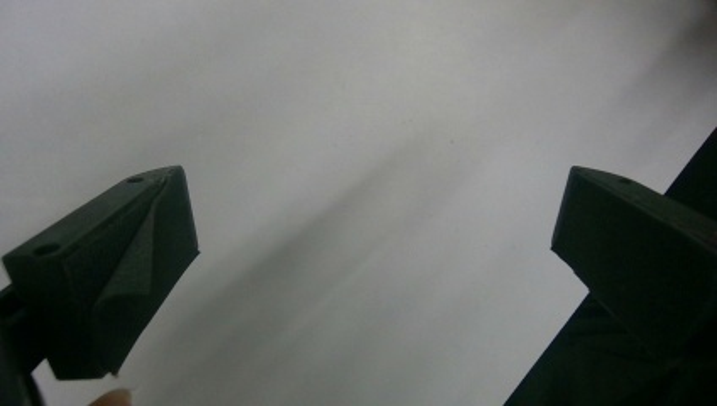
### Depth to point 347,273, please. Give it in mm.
144mm.

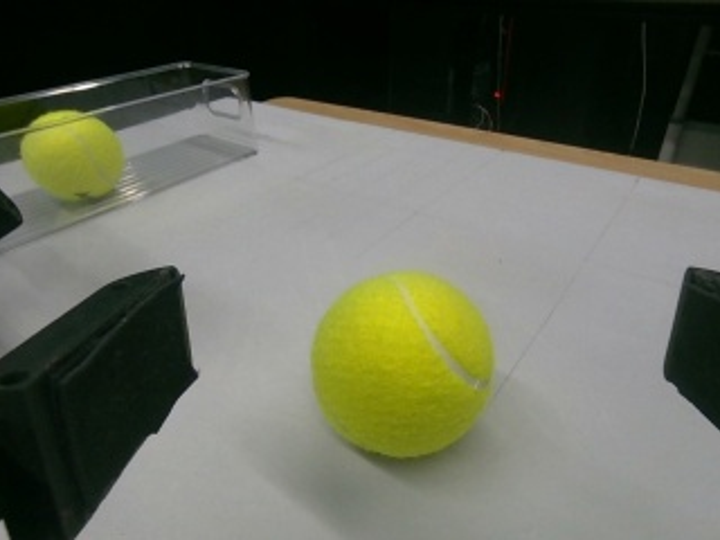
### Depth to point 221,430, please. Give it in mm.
200mm.

